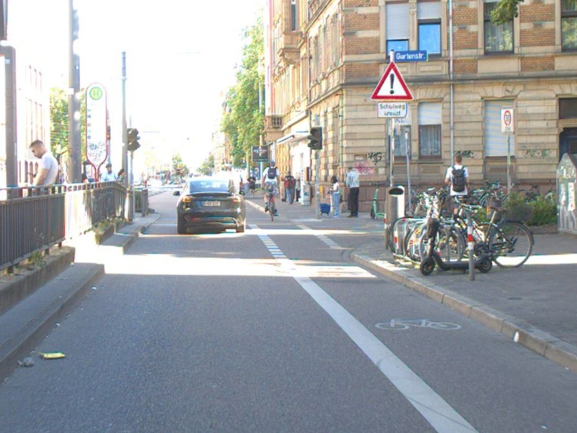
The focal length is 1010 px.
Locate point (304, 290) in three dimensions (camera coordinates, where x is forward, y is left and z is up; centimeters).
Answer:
(1381, -21, -97)

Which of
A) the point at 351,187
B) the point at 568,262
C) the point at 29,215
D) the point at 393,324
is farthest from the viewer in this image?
the point at 351,187

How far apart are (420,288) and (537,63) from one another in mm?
25249

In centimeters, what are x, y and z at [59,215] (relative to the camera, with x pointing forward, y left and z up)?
(1517, 349, 2)

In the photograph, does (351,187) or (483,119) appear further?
(483,119)

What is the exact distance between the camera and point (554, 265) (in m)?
15.7

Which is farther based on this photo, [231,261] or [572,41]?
[572,41]

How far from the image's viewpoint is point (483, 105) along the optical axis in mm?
38117

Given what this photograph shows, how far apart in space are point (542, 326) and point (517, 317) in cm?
56

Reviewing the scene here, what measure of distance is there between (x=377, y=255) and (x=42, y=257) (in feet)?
26.9

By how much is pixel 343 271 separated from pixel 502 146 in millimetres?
22847

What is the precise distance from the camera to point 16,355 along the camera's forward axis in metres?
8.14

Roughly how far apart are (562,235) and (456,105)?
51.1 ft

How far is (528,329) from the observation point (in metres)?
9.78

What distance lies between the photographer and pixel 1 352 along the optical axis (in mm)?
8066

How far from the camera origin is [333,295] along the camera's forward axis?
13.4 m

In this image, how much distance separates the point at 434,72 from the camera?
1505 inches

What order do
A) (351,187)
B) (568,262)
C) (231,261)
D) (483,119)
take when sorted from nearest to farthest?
(568,262), (231,261), (351,187), (483,119)

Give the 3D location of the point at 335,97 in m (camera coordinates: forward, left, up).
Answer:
(41.56, -1.95, 4.68)

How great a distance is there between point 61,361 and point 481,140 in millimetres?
31193

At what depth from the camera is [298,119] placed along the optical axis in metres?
54.9

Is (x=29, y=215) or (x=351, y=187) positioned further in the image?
(x=351, y=187)

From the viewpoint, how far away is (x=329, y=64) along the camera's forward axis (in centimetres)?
4395
